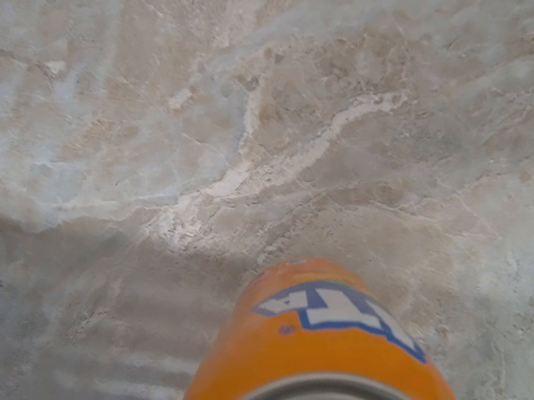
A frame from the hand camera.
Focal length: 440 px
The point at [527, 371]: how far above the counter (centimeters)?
around 0.0cm

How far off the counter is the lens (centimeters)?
around 19.3cm

